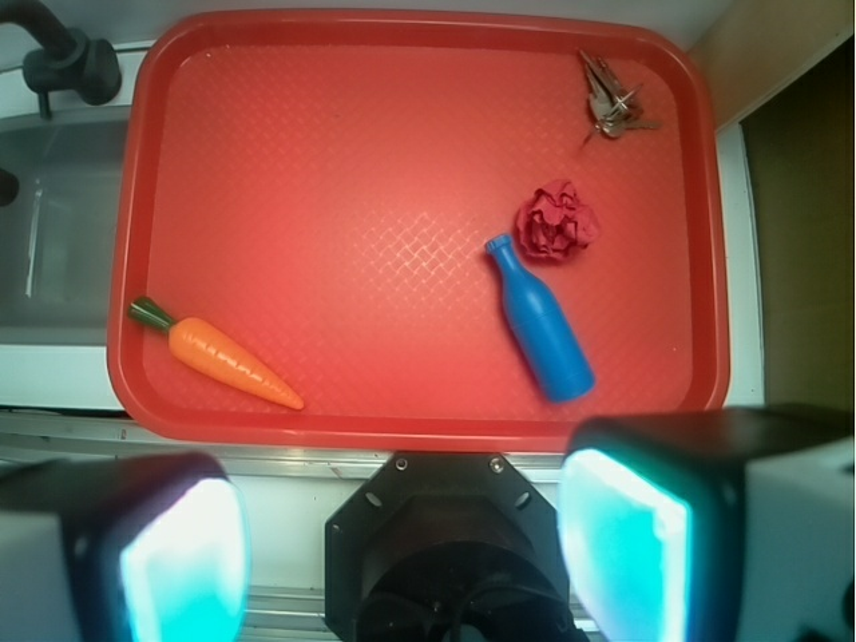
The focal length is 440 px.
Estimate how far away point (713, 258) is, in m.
0.291
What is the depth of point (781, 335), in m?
0.292
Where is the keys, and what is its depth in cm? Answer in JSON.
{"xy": [611, 98], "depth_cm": 31.1}
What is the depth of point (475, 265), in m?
0.305
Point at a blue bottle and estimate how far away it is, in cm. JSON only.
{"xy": [542, 323], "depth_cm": 27.9}
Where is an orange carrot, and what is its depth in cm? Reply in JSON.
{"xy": [221, 359], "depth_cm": 28.4}
